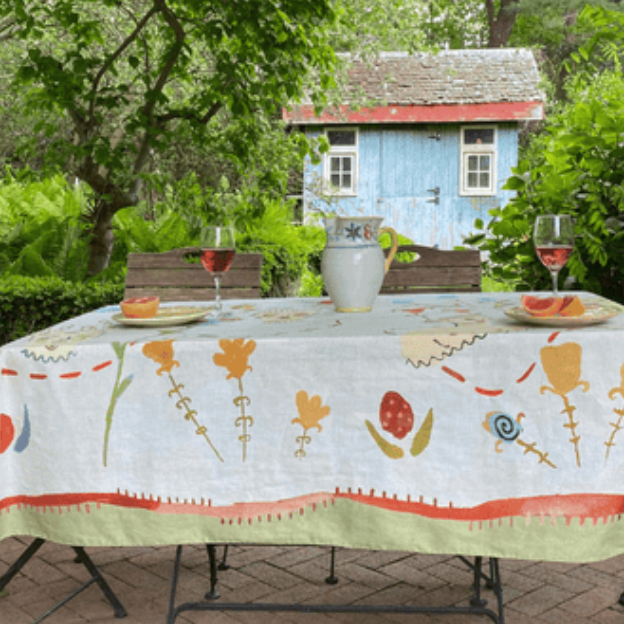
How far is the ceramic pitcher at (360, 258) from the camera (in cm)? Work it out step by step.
Edges: (360, 216), (360, 312)
Physical span ~ 24.9 cm
Span in the image = 312 - 216 = 96 px
Focal length ~ 920 px
Depth = focal length * physical span / span in the image = 920 * 24.9 / 96 = 238.6 cm
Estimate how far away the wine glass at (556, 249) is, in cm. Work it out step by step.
Edges: (554, 214), (554, 293)
Physical span ~ 19.3 cm
Span in the image = 293 - 214 = 79 px
Depth = focal length * physical span / span in the image = 920 * 19.3 / 79 = 224.8 cm
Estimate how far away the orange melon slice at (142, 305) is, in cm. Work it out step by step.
Edges: (120, 308), (158, 306)
Physical span ~ 9.8 cm
Span in the image = sqrt((158 - 120)**2 + (308 - 306)**2) = 38 px
Depth = focal length * physical span / span in the image = 920 * 9.8 / 38 = 237.3 cm
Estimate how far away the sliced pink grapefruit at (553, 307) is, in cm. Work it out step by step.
Edges: (522, 306), (583, 304)
Physical span ~ 14.9 cm
Span in the image = sqrt((583 - 522)**2 + (306 - 304)**2) = 61 px
Depth = focal length * physical span / span in the image = 920 * 14.9 / 61 = 224.7 cm
